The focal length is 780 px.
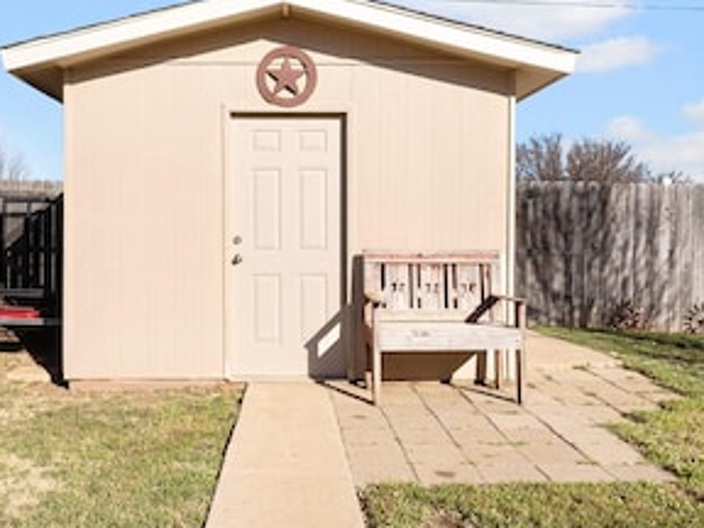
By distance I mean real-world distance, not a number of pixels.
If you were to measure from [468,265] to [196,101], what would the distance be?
2.70m

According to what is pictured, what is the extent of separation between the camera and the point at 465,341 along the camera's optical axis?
20.4ft

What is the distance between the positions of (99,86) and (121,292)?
1759mm

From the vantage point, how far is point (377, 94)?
663cm

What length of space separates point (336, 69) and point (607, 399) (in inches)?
137

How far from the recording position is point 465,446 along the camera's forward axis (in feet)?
16.8

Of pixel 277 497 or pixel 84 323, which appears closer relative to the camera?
pixel 277 497

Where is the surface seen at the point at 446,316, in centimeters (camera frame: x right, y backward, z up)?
(76, -666, -42)

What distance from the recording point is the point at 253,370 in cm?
680

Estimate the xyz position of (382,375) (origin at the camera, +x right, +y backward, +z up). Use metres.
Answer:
(0.25, -6.95, -0.95)

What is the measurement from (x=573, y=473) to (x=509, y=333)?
174cm

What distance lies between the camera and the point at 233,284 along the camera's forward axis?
6.68 metres

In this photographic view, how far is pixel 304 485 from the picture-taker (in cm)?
423

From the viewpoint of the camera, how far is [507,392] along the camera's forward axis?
676 centimetres

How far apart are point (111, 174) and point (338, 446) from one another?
3.08 m

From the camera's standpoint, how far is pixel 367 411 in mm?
5914

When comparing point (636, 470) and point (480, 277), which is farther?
point (480, 277)

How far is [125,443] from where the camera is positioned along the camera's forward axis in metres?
4.93

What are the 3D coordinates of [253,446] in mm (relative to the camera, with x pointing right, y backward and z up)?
(-624, -4901, -1114)

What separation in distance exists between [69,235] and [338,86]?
262 cm
